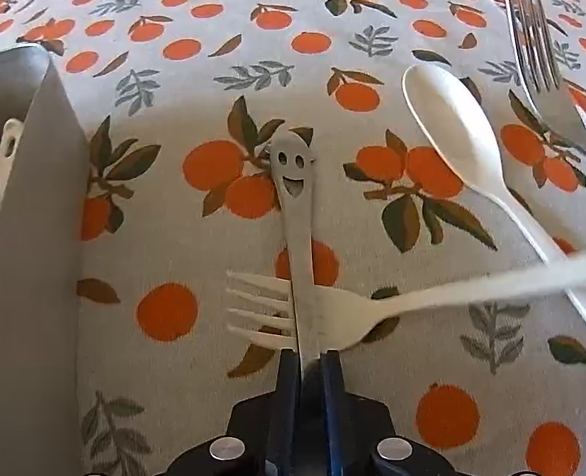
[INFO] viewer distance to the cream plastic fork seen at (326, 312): 13.9 cm
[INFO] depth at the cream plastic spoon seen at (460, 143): 17.1 cm
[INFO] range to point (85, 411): 12.0 cm
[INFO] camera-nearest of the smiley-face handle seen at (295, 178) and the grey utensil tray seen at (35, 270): The grey utensil tray
